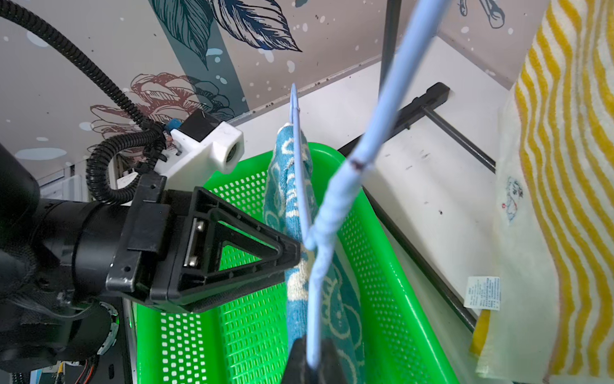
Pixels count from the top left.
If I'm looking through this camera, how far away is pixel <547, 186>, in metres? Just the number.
0.242
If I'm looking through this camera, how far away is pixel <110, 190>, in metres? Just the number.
0.182
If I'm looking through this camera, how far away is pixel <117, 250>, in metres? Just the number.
0.153
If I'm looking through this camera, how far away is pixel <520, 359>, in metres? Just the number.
0.233
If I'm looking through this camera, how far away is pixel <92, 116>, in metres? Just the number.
0.496
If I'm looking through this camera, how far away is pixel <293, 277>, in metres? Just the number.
0.201
